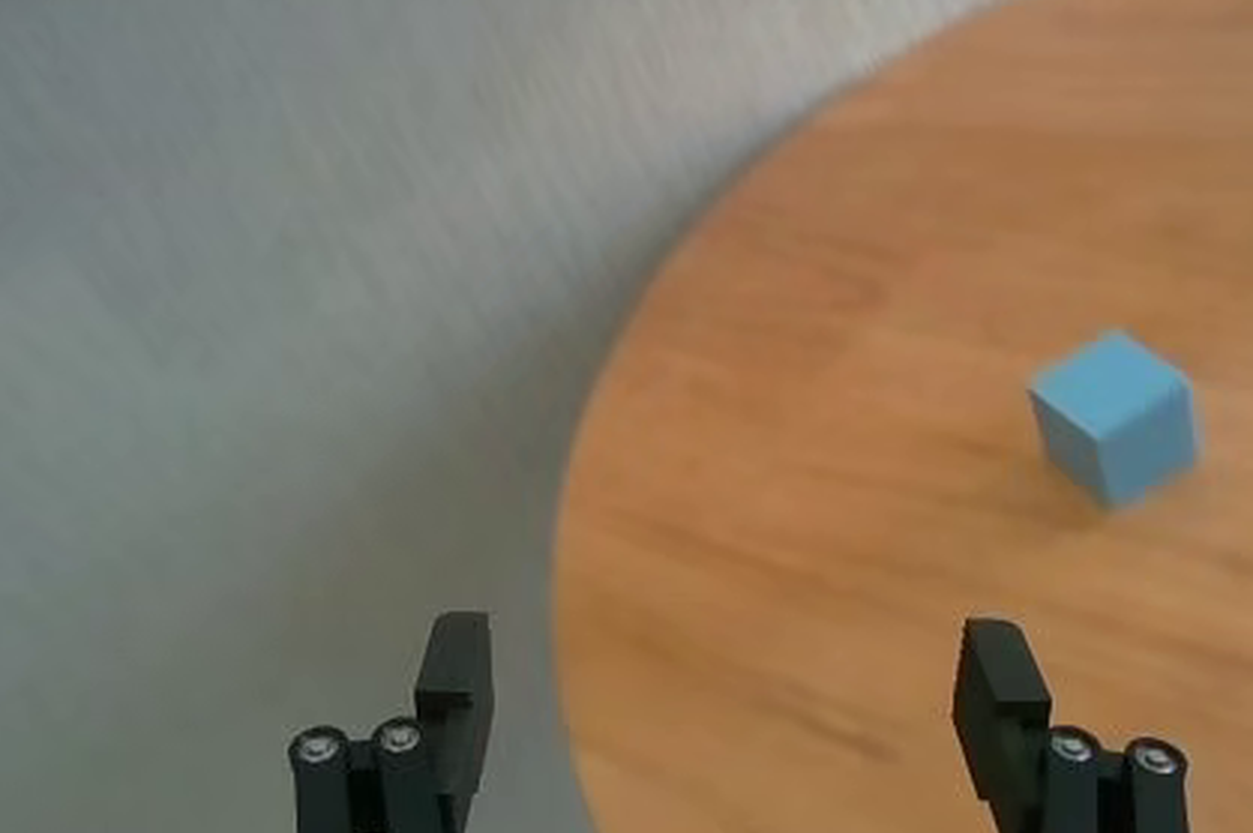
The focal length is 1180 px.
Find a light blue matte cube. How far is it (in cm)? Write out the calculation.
Position in the image: (1116, 415)
Edge pixels: (1049, 457), (1185, 380)
Apparent span = √((1185 − 1049)² + (457 − 380)²) = 156 px
True span ≈ 4.3 cm
Distance from the camera = focal length × true span ÷ apparent span = 1180 × 4.3 ÷ 156 = 32.5 cm
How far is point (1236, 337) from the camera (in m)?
0.354
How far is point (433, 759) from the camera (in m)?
0.145
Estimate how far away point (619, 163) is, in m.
0.542
